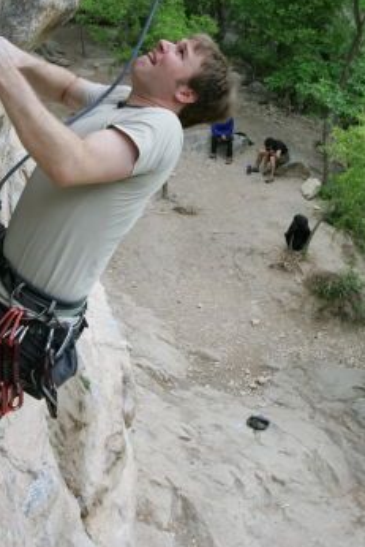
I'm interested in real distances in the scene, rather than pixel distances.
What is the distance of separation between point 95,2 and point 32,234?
11008 mm

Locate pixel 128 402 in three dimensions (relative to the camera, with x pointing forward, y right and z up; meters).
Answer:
(6.85, -0.46, -1.08)

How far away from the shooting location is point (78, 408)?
5.86 metres

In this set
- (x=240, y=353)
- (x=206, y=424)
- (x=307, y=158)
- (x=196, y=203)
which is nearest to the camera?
(x=206, y=424)

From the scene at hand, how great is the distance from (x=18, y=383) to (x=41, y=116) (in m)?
1.11

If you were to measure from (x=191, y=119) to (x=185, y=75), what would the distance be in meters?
0.23

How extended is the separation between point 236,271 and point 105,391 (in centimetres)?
673

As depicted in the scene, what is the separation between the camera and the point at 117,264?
12.5m

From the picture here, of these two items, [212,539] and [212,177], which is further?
[212,177]

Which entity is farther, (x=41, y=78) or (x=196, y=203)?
(x=196, y=203)

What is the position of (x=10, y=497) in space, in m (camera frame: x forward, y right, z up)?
(4.26, -0.91, -1.17)

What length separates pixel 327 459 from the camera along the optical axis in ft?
31.6

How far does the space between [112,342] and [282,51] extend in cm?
1281

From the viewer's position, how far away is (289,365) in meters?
11.3

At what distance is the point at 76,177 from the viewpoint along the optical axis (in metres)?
2.39

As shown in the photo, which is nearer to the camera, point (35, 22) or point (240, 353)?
point (35, 22)

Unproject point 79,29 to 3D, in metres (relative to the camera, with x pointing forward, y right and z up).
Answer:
(18.80, -2.52, 6.00)

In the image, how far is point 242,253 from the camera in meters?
13.2

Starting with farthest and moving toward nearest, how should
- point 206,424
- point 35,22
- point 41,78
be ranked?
point 206,424 > point 35,22 > point 41,78

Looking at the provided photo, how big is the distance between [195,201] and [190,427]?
597 cm

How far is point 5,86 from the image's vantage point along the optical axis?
2.25 metres

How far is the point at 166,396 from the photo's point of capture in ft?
32.5

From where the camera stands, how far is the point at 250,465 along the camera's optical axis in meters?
9.01
